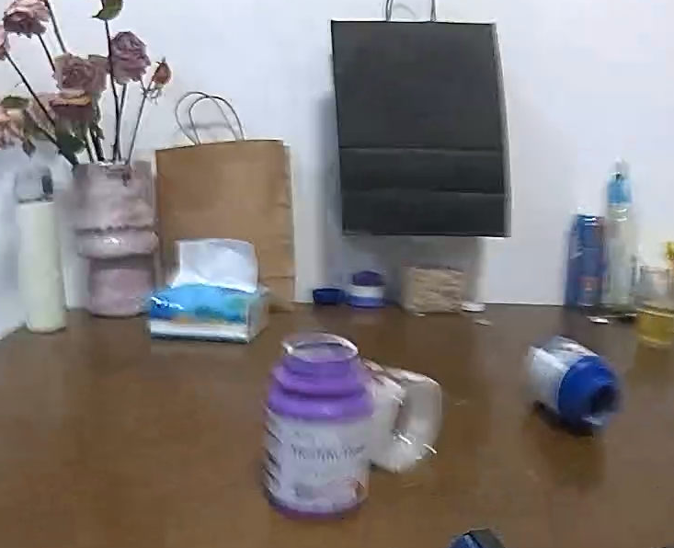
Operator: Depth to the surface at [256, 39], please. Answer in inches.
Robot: roughly 34.3 in
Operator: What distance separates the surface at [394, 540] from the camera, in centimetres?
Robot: roughly 30.1 cm
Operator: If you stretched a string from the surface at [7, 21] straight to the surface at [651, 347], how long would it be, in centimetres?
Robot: roughly 98.2 cm
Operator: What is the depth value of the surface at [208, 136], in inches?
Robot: roughly 35.1 in
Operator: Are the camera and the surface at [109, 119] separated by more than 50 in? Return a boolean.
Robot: false
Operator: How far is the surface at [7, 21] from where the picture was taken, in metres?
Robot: roughly 0.597 m
